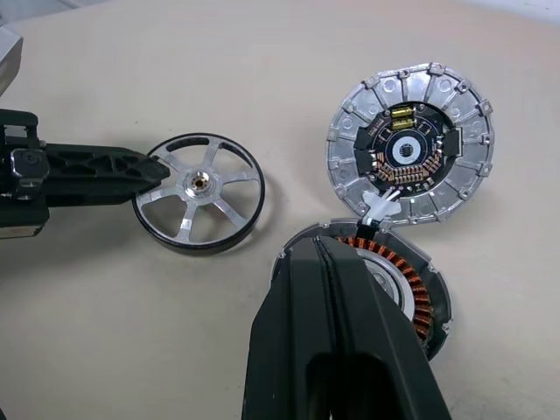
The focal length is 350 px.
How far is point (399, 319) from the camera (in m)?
0.066
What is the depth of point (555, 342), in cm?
17.6
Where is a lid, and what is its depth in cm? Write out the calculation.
Location: (411, 136)
Edge pixels: (326, 156), (494, 134)
Apparent size = sqrt((494 - 326)^2 + (156 - 134)^2) = 169 px
True size ≈ 8.7 cm
Depth = focal length * true size / apparent size = 350 * 8.7 / 169 = 18.0 cm
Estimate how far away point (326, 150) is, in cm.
18.8
